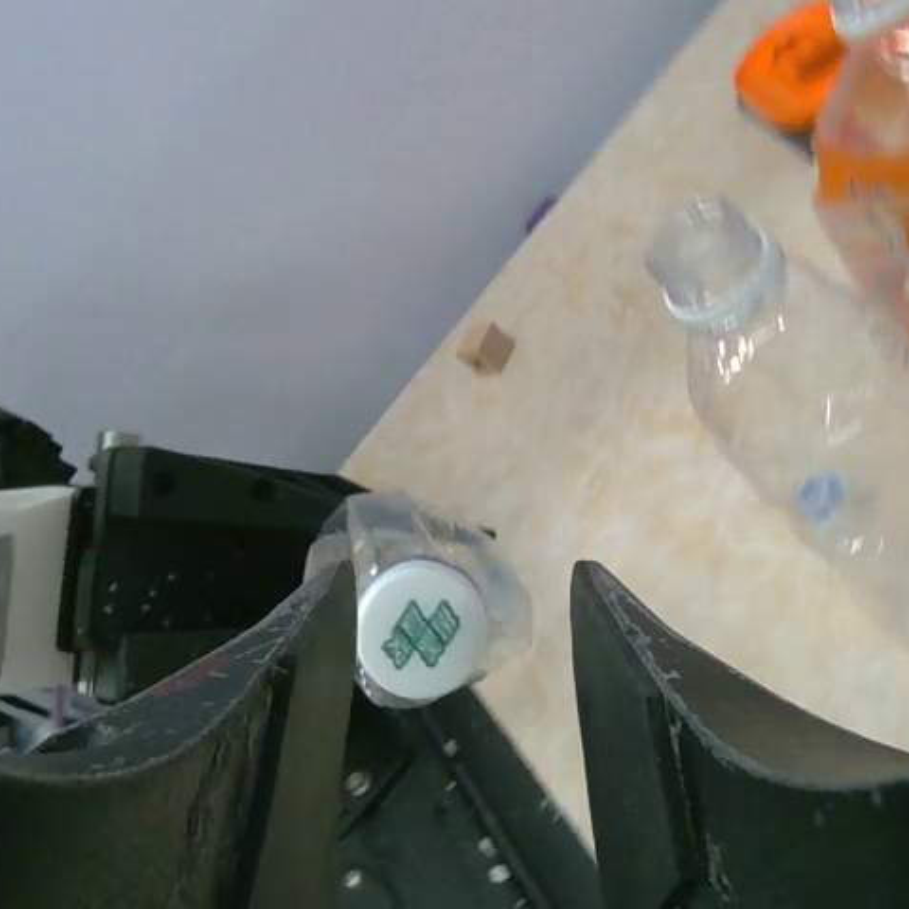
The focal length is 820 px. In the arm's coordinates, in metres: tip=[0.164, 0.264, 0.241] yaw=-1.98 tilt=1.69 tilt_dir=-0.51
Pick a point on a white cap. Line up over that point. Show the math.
White cap: pixel (423, 614)
Going straight down, the gripper lands: below the picture
Error right in the picture ≈ -0.026 m
Error up in the picture ≈ 0.014 m
Picture right, in the arm's axes = (cos(yaw), sin(yaw)) = (cos(-1.98), sin(-1.98)) = (-0.398, -0.917)
Picture up, in the arm's axes = (-sin(yaw), cos(yaw)) = (0.917, -0.398)
Move = error right * picture right + error up * picture up = -0.026 * (-0.398, -0.917) + 0.014 * (0.917, -0.398) = (0.023, 0.018) m
Goal = tip + move = (0.164, 0.264) + (0.023, 0.018) = (0.187, 0.282) m
Distance to move = sqrt(0.023^2 + 0.018^2) = 0.029 m
Lined up already (within 0.02 m)? 0.029 >= 0.02, so no
